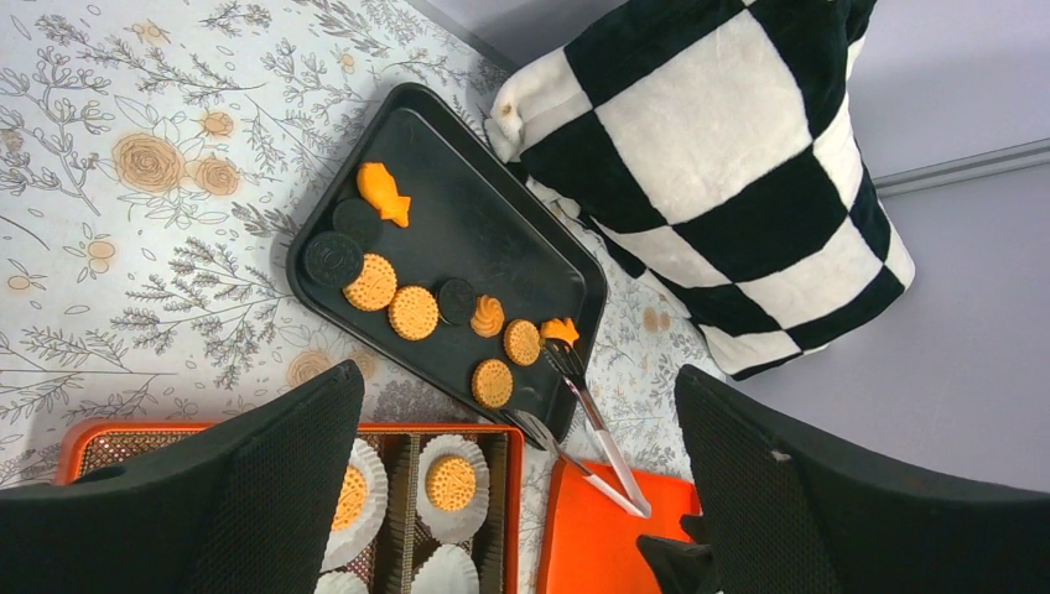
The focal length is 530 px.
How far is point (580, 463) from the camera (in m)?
0.618
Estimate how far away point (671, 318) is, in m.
0.813
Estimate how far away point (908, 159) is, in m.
0.808
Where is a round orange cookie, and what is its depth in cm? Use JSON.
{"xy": [493, 380], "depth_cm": 52.7}
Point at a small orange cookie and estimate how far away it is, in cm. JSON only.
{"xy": [414, 306], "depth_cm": 47.1}
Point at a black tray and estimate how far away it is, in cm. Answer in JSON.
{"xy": [483, 235], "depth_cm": 55.3}
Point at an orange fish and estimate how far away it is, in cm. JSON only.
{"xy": [377, 185], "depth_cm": 45.1}
